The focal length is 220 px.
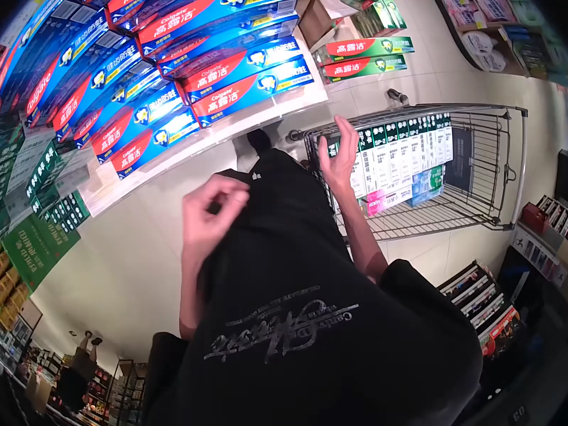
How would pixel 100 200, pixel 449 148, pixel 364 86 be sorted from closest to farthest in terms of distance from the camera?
pixel 100 200 < pixel 449 148 < pixel 364 86

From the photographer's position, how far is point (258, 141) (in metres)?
1.341

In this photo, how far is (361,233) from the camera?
42.7 centimetres

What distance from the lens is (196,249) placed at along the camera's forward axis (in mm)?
273

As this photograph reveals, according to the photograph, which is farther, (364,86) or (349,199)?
(364,86)

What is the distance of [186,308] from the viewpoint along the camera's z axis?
315 millimetres

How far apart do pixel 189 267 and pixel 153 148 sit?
280mm

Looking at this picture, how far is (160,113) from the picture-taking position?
32.6 centimetres

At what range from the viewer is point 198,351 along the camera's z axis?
200 millimetres

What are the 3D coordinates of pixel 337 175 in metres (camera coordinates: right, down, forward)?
(0.107, -0.075, 0.420)

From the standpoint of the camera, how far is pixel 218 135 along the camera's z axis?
0.483 metres

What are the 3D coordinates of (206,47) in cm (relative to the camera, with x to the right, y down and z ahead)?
(-12.1, -26.3, 25.4)

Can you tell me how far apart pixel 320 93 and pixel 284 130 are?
0.837 meters

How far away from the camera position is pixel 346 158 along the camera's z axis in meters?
0.395

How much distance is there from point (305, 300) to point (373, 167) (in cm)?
57.0

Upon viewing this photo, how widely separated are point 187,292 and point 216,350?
0.141m

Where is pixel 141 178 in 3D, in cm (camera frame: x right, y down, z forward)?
(-38.8, -9.8, 49.8)

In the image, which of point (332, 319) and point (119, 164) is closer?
point (332, 319)

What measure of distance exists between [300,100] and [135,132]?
0.371 m

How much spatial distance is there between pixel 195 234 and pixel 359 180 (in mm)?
550

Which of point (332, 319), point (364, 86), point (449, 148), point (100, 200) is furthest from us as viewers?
point (364, 86)

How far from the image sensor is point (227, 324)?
0.220 meters

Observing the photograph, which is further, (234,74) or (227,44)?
(234,74)
